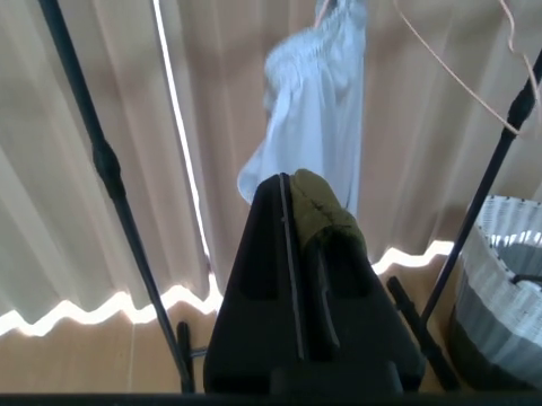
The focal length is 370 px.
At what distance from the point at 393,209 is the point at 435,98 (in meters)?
0.36

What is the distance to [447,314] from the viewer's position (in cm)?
114.9

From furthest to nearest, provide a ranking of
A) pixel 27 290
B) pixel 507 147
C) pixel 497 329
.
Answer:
pixel 27 290, pixel 497 329, pixel 507 147

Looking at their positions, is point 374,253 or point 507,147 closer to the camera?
point 507,147

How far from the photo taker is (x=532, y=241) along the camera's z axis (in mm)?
972

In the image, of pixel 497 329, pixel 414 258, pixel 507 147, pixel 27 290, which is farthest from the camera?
pixel 414 258

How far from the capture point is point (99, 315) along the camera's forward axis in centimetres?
118.1

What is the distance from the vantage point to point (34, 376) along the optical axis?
1.04 metres

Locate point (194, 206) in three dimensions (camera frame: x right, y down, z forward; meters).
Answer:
(-0.209, 0.011, 0.983)

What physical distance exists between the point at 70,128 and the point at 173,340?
54.3 centimetres

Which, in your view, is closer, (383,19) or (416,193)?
(383,19)

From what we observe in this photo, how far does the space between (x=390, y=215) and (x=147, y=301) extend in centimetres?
83.7

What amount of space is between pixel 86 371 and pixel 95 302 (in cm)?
20.9

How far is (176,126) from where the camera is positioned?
0.82 metres

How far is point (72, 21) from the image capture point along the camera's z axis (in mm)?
644

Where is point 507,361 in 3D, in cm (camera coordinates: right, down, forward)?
(55.9, 37.6, 86.8)

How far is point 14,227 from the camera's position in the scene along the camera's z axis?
91.9 cm

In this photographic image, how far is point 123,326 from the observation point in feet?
3.80

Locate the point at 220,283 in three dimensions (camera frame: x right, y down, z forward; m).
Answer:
(-0.169, 0.267, 1.200)

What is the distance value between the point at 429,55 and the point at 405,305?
2.460 ft

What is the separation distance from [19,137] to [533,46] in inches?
46.96

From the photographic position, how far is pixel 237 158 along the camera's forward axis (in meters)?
0.92

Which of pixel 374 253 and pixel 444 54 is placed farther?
pixel 374 253
